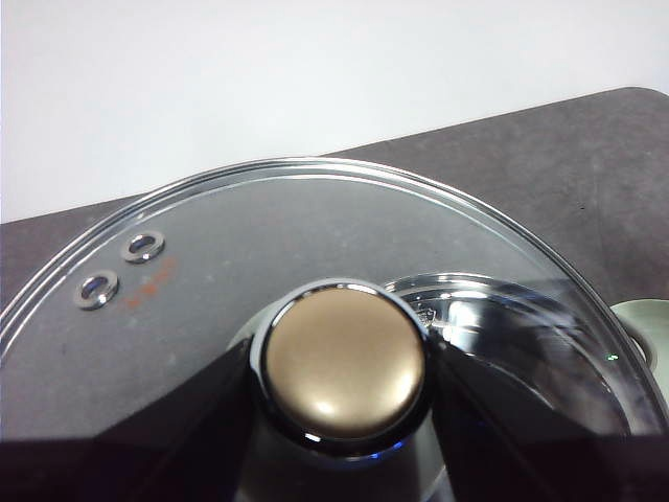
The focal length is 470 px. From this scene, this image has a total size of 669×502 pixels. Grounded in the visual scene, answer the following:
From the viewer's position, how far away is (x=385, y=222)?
191 millimetres

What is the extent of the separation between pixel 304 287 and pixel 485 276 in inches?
3.26

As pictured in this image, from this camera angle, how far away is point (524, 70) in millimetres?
889

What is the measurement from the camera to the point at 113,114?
674mm

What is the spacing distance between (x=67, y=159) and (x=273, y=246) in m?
0.643

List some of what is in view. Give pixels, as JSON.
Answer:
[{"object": "glass lid", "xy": [240, 241]}]

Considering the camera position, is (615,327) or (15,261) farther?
(15,261)

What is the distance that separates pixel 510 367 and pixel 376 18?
686mm

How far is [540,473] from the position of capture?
69 mm

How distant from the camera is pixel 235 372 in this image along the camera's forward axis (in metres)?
0.104

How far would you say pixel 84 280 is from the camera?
6.68 inches

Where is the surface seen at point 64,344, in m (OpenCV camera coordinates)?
(-0.090, 0.030, 0.155)

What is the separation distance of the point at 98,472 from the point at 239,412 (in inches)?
1.96

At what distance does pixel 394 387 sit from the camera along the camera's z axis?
0.338 ft

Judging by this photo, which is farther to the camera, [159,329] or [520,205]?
[520,205]

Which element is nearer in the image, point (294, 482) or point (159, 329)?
point (294, 482)

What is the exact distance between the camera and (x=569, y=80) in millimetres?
940

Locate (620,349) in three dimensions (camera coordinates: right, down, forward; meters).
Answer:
(0.092, 0.033, 0.159)
